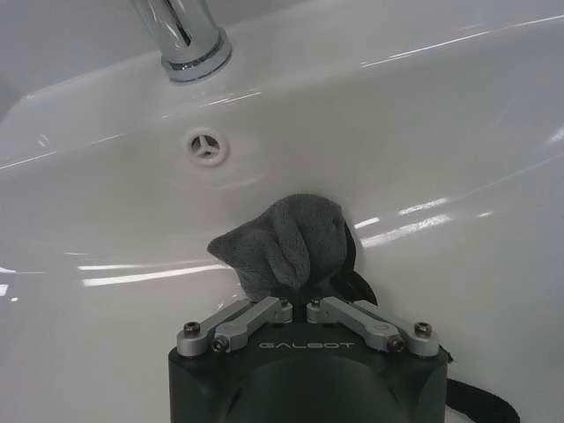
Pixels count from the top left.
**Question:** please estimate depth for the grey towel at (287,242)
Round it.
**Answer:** It's roughly 21 cm from the lens.

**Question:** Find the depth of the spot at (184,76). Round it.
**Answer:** It's roughly 23 cm from the lens.

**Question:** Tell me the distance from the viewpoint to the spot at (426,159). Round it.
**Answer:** It's roughly 21 cm from the lens.

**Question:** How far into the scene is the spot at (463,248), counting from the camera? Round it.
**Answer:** That's 21 cm.

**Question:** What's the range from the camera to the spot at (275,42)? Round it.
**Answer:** Roughly 22 cm from the viewpoint.

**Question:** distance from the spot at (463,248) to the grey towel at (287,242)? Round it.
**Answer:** ~11 cm

